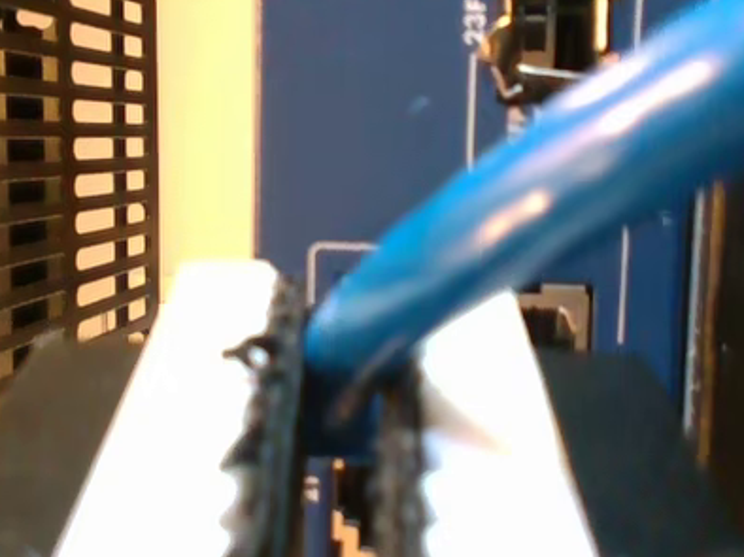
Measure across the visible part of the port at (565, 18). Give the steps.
Actual size ≈ 1.0 cm
Opposite edges: (504, 9), (610, 25)
Size in pixels = √((610 − 504)² + (25 − 9)²) = 107 px
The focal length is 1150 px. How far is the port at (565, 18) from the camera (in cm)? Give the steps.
Depth = focal length × actual size / size in pixels = 1150 × 1.0 / 107 = 10.7 cm
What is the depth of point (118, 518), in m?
0.070
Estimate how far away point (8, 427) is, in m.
0.079
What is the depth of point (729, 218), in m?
0.100
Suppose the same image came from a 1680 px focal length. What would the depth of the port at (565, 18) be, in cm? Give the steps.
Depth = focal length × actual size / size in pixels = 1680 × 1.0 / 107 = 15.7 cm
